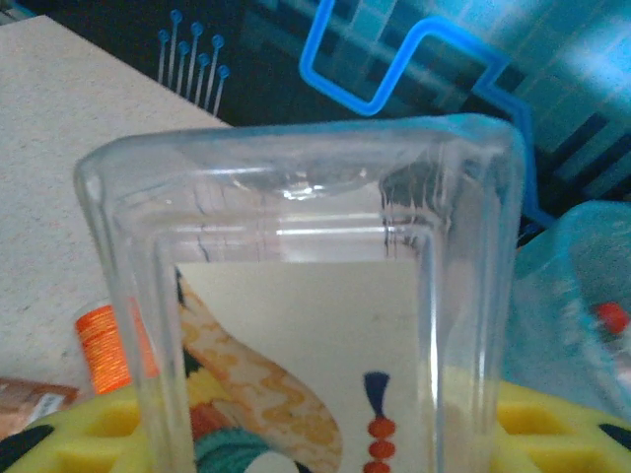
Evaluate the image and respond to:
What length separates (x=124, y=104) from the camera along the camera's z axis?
0.598m

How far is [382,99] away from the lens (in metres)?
0.527

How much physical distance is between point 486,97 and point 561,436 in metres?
0.495

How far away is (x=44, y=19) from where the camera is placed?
0.651m

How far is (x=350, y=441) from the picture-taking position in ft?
0.179

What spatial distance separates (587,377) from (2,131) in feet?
2.164

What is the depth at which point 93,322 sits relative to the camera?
34.1cm

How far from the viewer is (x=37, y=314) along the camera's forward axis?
38.5 centimetres

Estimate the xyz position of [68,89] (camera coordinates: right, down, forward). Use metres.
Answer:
(-0.375, -0.229, 0.576)

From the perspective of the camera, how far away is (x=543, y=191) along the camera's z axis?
1.707 feet

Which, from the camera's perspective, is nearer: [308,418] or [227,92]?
[308,418]

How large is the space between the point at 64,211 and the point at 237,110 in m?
0.302

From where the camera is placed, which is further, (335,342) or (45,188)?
(45,188)

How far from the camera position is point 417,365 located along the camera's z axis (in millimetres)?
53

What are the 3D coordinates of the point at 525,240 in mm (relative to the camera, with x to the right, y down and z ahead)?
(314, 1, 577)

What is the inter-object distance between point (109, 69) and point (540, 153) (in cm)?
66.9

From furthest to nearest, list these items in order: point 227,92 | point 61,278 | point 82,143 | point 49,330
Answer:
point 227,92
point 82,143
point 61,278
point 49,330

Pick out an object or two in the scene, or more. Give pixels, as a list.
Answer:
- bin (581, 286)
- clear square-sided plastic bottle (306, 286)
